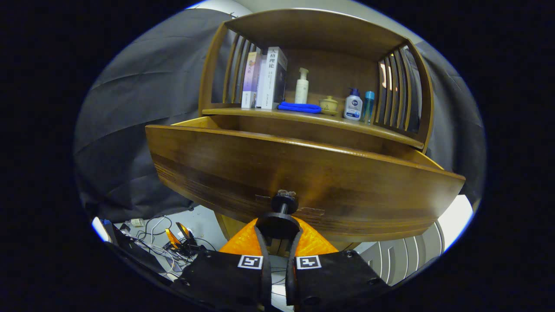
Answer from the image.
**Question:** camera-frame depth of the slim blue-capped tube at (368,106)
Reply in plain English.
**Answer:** The camera sees the slim blue-capped tube at (368,106) at a depth of 401 mm.

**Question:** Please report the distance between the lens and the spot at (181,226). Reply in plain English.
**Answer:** The camera is separated from the spot at (181,226) by 538 mm.

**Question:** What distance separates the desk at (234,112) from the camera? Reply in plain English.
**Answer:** The distance between the lens and the desk at (234,112) is 278 mm.

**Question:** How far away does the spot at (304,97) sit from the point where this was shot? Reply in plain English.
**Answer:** The distance between the lens and the spot at (304,97) is 442 mm.

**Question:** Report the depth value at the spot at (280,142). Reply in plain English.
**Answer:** The depth of the spot at (280,142) is 124 mm.

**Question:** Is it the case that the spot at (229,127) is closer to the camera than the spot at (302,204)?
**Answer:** No

